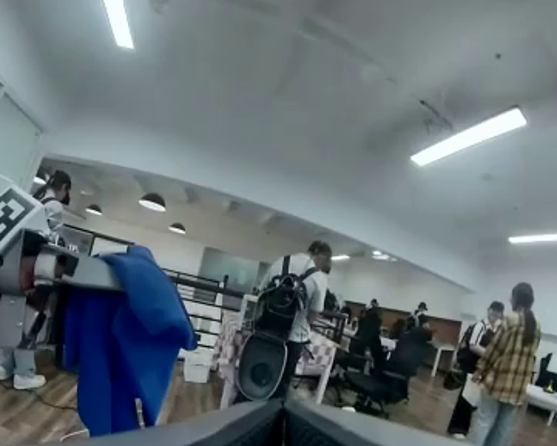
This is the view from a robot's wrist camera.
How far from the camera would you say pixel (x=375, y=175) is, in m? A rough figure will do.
Depth: 3.69 metres.
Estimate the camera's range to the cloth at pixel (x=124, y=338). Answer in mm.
The depth is 188 millimetres.
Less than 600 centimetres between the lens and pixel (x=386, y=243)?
Yes.
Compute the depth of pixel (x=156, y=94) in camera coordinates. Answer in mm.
It's roughly 2975 millimetres from the lens.
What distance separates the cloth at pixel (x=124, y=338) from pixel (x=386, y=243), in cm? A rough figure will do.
Somewhere around 382 centimetres.
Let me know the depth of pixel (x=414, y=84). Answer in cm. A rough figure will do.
About 235 centimetres from the camera.
